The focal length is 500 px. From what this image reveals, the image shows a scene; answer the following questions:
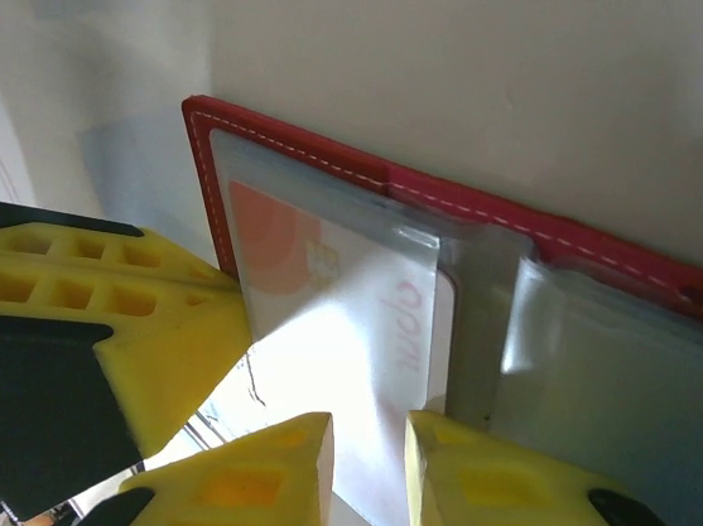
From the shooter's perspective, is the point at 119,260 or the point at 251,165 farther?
the point at 119,260

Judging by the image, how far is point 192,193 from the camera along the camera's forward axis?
0.140 m

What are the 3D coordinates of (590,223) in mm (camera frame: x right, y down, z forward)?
(30, -5, 62)

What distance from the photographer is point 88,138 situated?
0.592 ft

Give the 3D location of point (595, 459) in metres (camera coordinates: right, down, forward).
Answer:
(0.036, 0.029, 0.072)

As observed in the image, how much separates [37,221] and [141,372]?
0.055 m

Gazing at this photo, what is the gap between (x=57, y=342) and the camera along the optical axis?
3.70 inches

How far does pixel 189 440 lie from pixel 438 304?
264 millimetres

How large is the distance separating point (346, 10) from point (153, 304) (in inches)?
3.06

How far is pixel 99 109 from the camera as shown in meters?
0.161

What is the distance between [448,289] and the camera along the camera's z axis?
70 mm

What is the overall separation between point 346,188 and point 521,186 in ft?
0.098

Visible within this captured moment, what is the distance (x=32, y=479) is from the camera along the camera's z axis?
0.109 m

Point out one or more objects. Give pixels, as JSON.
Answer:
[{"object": "unfilled clear sleeve", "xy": [631, 385]}]

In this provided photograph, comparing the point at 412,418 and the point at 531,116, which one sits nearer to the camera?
the point at 531,116

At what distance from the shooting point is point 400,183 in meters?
0.079

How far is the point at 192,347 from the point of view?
11.3cm

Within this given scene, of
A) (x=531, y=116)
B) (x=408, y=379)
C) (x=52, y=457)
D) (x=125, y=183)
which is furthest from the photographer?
(x=125, y=183)
